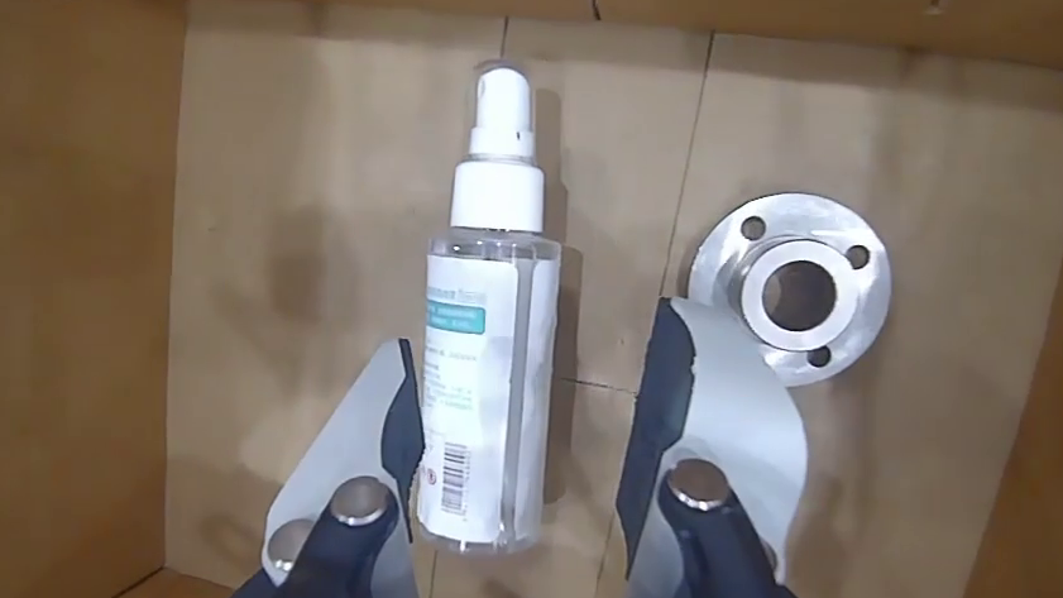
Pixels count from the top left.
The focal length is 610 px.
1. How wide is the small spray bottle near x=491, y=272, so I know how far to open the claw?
3.4 centimetres
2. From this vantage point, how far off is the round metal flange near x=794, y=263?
16.9 centimetres
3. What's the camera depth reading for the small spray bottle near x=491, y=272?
15.2 centimetres
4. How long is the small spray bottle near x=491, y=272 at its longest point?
13.4 centimetres
